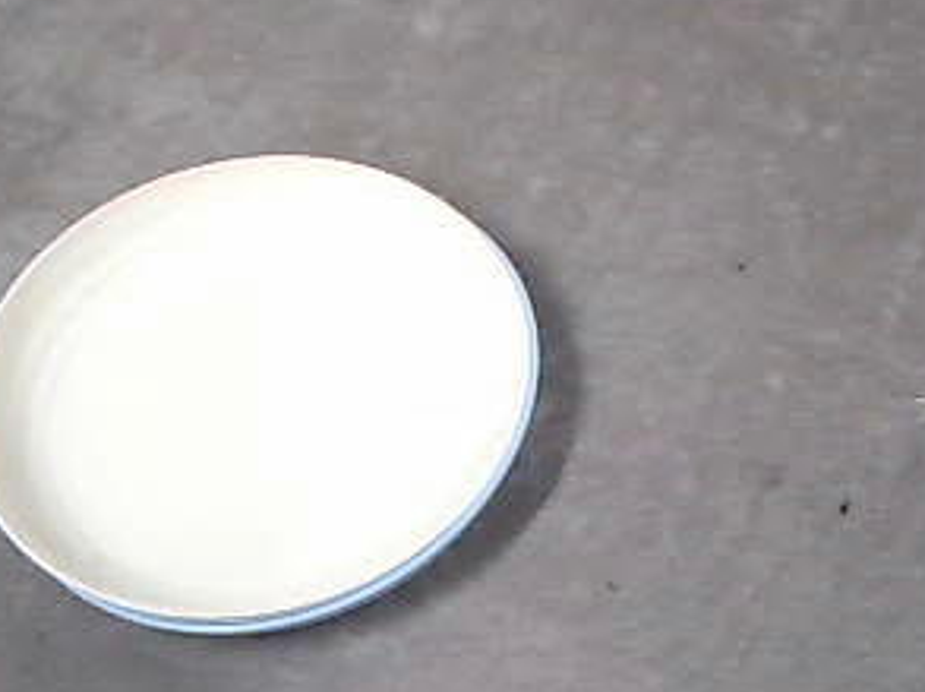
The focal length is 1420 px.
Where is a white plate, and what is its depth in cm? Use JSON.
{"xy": [250, 393], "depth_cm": 52.6}
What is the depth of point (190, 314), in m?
0.554
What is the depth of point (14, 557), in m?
0.524
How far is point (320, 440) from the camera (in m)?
0.506
